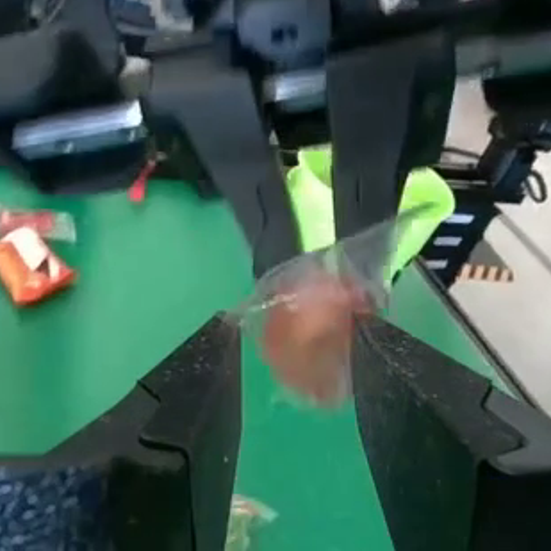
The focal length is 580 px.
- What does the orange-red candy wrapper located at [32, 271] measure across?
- 0.04 m
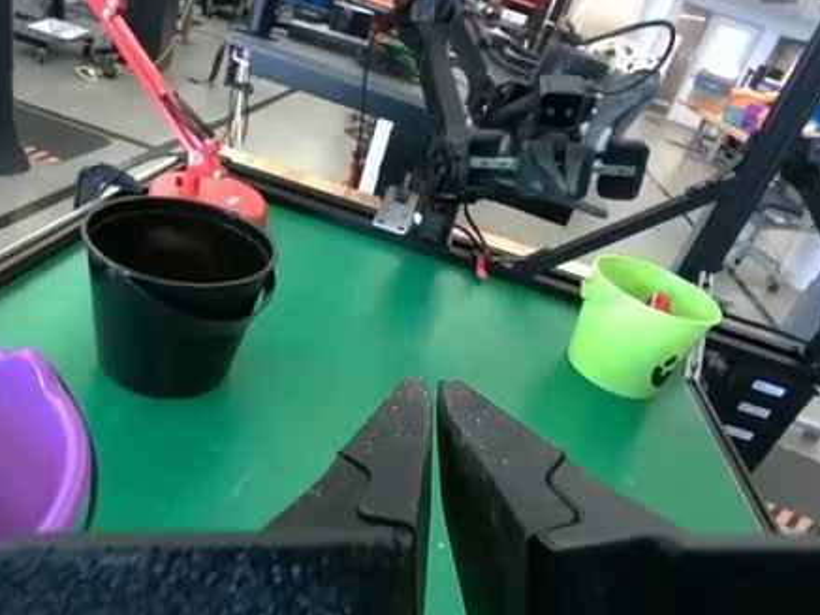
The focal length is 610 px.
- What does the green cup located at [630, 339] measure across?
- 0.12 m
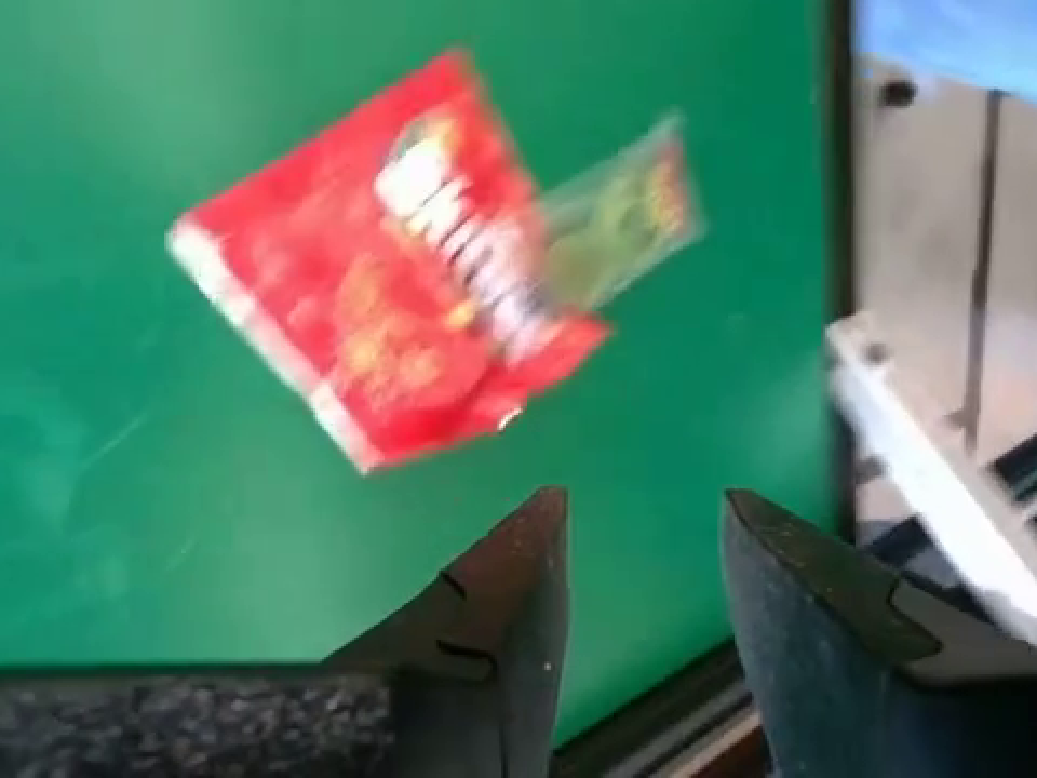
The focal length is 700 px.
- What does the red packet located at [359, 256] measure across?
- 0.07 m
